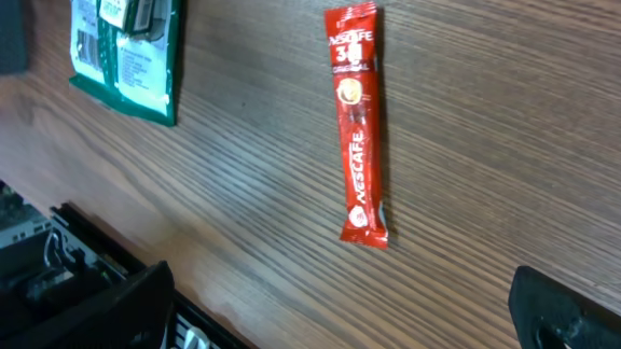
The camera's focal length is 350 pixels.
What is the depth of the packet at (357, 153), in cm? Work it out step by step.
Actual span ≈ 15.2 cm
Edge pixels: (350, 6), (362, 244)
Apparent span = sqrt((362 - 350)^2 + (244 - 6)^2) = 238 px
Depth = focal length * actual span / apparent span = 350 * 15.2 / 238 = 22.4 cm
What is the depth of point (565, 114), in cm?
17.4
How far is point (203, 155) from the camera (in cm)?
31.1
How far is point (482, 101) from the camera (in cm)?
19.1
